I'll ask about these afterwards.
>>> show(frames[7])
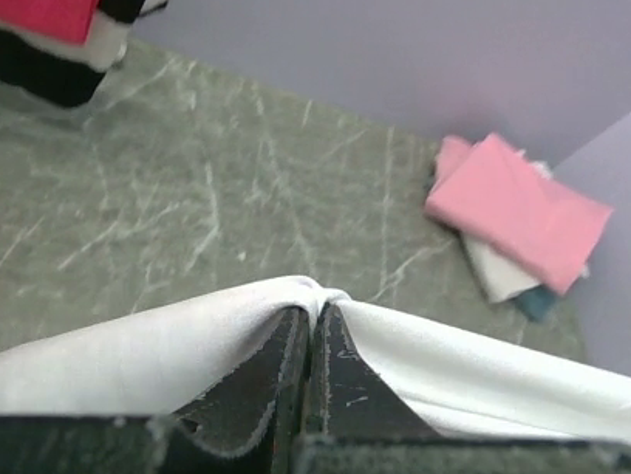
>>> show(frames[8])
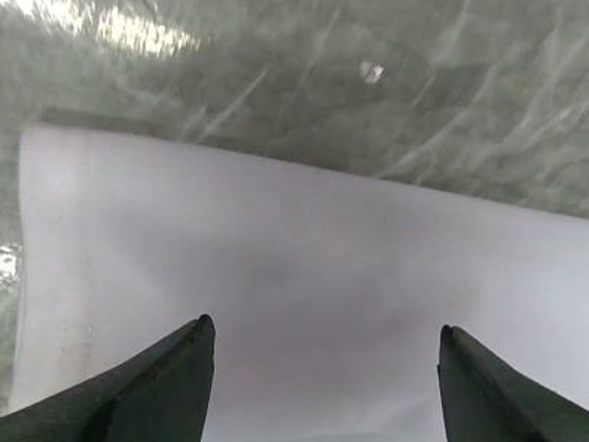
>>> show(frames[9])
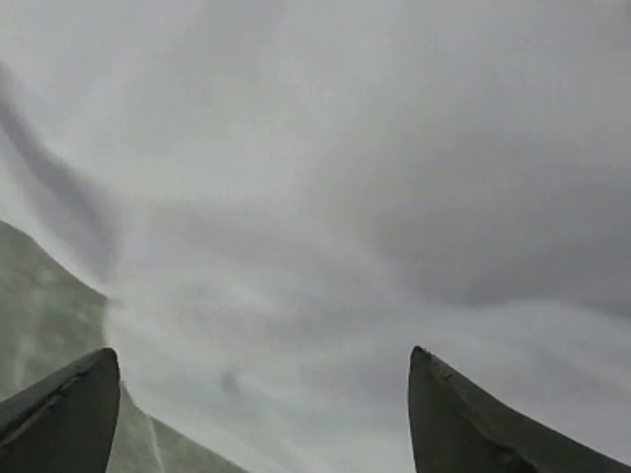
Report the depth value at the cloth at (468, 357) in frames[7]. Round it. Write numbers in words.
seven inches
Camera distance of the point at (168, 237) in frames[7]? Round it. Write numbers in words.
twenty-six inches
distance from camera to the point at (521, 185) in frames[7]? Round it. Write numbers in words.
thirty-five inches
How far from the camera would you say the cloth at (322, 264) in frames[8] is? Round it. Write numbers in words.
eight inches
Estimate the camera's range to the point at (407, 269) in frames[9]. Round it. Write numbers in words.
seven inches
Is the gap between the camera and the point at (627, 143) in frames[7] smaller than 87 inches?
yep
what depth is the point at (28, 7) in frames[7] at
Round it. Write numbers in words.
nineteen inches
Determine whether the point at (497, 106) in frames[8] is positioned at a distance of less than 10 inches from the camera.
yep
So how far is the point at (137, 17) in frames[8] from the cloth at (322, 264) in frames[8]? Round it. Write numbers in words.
four inches
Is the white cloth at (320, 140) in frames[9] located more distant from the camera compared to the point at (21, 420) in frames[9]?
yep
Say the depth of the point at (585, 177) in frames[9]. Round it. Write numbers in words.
six inches
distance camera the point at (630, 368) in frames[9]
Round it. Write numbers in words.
seven inches
